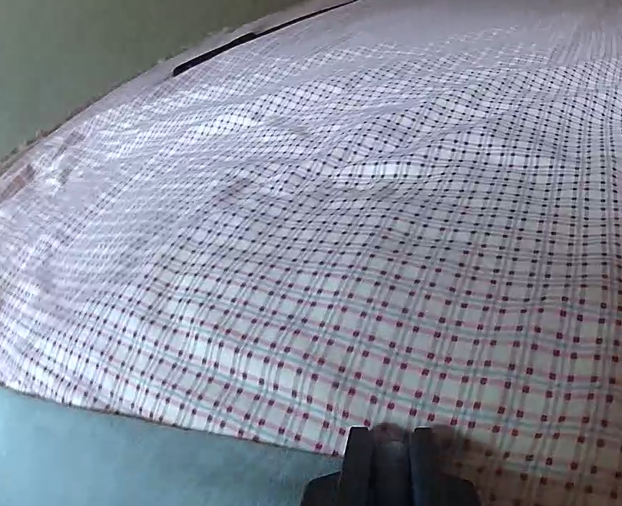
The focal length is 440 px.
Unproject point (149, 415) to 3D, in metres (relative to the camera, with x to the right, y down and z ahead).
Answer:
(-0.054, 0.049, 0.130)

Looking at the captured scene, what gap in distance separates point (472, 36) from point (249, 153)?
0.936 feet

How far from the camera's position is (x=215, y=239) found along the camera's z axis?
19.1cm

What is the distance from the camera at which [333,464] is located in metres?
0.101

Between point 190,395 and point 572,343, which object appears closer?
point 572,343

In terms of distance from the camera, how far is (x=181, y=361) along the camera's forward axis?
0.142 metres

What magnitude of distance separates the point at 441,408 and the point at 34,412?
0.536ft

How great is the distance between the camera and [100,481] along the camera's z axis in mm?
119

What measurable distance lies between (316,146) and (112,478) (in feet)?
0.615

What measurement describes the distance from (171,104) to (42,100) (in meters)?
1.470

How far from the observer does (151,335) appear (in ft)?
0.513

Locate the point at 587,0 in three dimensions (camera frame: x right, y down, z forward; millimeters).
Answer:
(469, -501, 608)

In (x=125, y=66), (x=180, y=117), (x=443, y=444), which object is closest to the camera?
(x=443, y=444)

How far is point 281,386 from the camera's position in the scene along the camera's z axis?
0.122 meters

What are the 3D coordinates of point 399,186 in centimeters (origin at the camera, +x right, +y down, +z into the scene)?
(3.7, -2.9, 18.5)

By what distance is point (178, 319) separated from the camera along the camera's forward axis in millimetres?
158

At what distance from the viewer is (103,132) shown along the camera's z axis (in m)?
0.422

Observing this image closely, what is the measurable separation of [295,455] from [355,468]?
2.6cm

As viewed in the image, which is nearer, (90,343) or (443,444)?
(443,444)

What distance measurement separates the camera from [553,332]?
108mm

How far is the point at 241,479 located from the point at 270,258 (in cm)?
8.5

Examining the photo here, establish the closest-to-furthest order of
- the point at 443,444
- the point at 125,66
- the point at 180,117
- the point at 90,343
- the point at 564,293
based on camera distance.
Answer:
the point at 443,444 < the point at 564,293 < the point at 90,343 < the point at 180,117 < the point at 125,66

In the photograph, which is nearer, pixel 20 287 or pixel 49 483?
pixel 49 483
